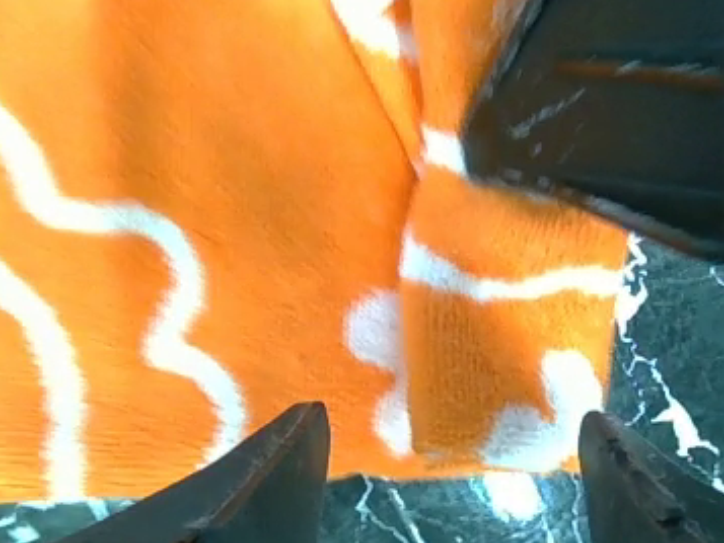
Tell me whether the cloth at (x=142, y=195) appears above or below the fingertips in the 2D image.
above
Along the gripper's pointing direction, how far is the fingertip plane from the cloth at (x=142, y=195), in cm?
5.1
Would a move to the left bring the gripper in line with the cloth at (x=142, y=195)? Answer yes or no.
yes
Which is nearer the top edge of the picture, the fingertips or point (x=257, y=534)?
the fingertips
